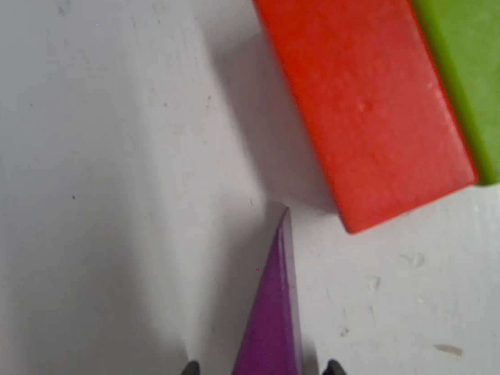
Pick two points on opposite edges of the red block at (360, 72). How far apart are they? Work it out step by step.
Real size ~ 2.8 cm
Opposite edges: (295, 98), (426, 47)
Apparent size = sqrt((426 - 295)**2 + (98 - 47)**2) = 141 px
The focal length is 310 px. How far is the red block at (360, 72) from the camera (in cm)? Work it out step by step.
Depth = focal length * real size / apparent size = 310 * 2.8 / 141 = 6.2 cm
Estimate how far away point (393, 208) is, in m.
0.07
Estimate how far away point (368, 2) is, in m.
0.06
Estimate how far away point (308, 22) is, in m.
0.07
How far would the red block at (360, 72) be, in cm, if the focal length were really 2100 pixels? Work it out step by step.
Depth = focal length * real size / apparent size = 2100 * 2.8 / 141 = 41.7 cm
